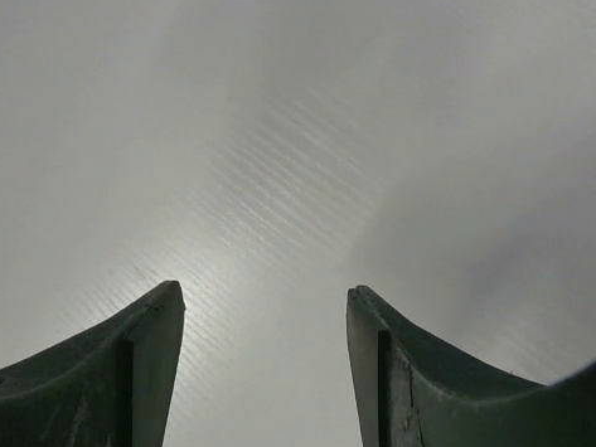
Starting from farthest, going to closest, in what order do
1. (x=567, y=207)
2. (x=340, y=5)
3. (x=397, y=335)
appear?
(x=340, y=5)
(x=567, y=207)
(x=397, y=335)

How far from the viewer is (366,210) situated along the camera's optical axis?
0.690ft

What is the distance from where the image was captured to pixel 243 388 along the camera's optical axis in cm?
22.5

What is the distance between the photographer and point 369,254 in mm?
210

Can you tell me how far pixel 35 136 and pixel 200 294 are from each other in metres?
0.12

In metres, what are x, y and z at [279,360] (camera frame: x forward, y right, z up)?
(0.221, -0.009, -0.062)

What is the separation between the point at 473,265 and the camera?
20.0 centimetres

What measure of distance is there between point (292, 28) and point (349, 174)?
6.9 centimetres

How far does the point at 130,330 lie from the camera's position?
0.10 m

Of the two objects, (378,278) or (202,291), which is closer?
(378,278)

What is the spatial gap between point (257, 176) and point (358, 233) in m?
0.05

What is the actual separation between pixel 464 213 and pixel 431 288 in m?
0.03

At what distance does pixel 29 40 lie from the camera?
0.25m

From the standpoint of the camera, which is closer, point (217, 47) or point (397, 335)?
point (397, 335)

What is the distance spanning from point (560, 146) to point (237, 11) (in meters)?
0.15

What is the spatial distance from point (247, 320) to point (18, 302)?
129 millimetres

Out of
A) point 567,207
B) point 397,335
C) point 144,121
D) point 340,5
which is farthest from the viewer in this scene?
point 144,121

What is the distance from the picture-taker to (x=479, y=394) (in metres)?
0.06

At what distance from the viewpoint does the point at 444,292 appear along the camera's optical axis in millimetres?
203

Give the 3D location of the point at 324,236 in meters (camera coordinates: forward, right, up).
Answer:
(0.215, 0.011, -0.006)

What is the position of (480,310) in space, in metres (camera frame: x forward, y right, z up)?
(0.200, 0.073, -0.035)

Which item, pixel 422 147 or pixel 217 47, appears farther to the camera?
pixel 217 47

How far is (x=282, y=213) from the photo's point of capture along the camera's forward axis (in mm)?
219
